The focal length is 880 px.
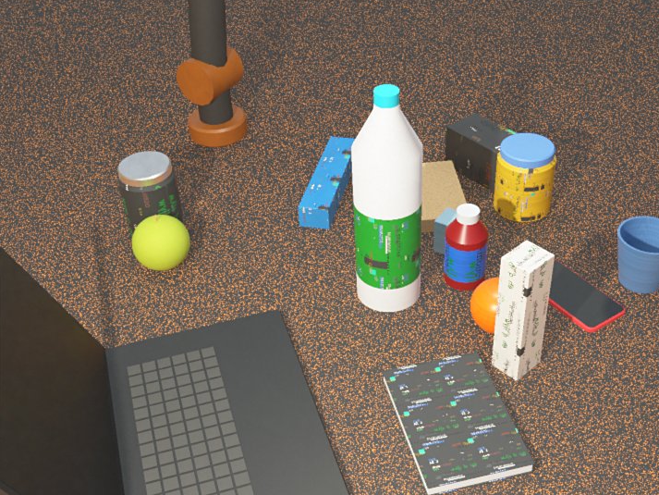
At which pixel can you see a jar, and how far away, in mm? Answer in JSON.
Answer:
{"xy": [524, 178], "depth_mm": 1281}

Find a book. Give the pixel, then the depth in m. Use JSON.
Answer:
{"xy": [456, 424], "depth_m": 1.015}

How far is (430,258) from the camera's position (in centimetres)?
128.0

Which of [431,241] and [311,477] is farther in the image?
[431,241]

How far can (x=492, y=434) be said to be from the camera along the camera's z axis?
3.283 ft

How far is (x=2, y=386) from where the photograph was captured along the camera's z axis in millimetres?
844

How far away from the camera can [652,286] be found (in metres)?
1.187

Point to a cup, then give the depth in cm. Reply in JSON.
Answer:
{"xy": [645, 265], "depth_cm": 115.7}

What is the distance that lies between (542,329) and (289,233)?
44.0 cm

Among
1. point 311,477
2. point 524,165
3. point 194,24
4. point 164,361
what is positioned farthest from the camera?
point 194,24

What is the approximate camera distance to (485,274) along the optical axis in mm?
1246

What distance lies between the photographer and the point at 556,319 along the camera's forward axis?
3.825 feet

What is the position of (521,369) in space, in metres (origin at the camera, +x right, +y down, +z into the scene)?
(0.236, 0.150, 1.077)

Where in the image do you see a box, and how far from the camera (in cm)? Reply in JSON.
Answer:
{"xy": [475, 148], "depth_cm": 139.2}

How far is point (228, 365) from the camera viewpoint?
1.114 m

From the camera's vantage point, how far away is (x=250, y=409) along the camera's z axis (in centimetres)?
105.3

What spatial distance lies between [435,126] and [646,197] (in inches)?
15.41

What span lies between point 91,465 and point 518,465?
46.0cm

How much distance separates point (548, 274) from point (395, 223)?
0.666 feet

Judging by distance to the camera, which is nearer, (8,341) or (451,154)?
(8,341)

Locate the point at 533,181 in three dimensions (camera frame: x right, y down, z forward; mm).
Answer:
(298, -96, 1284)
